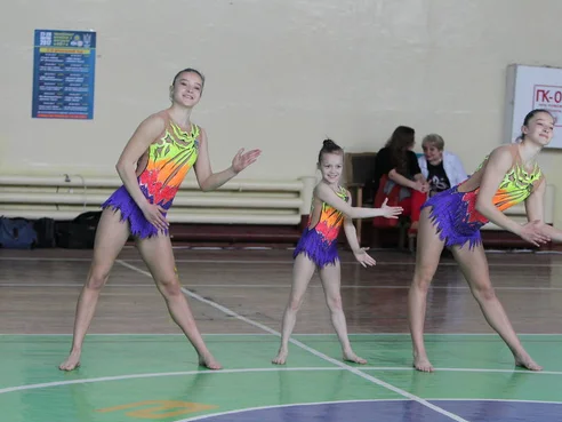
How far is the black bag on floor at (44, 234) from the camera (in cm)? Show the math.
Edge pixels: (44, 217), (44, 248)
Real span ≈ 37.0 cm
Span in the image = 248 - 217 = 31 px
Focal length ≈ 1210 px
Distance from the camera = focal length * real span / span in the image = 1210 * 37.0 / 31 = 1444.2 cm
